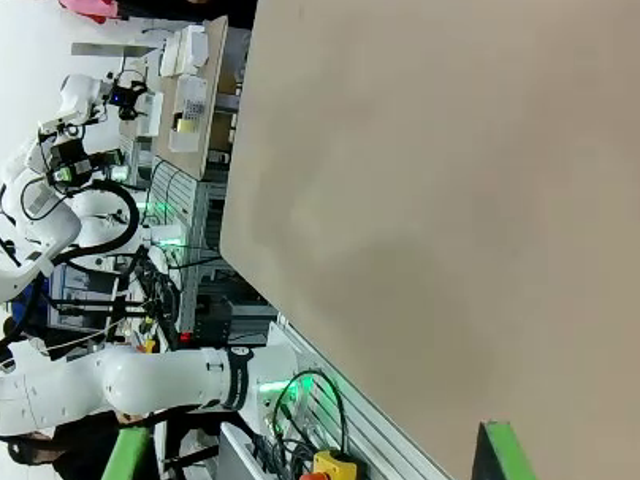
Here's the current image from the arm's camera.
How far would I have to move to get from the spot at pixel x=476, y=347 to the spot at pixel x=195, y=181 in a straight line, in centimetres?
173.0 cm.
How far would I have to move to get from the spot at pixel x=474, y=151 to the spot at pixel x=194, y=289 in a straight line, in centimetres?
170.3 cm.
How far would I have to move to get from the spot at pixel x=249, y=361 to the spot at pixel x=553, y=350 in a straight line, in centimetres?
75.9 cm.
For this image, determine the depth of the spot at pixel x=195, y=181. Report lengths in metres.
2.104 m.
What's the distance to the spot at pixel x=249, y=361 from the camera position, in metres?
1.102 m.
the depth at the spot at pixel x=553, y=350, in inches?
17.1 in.
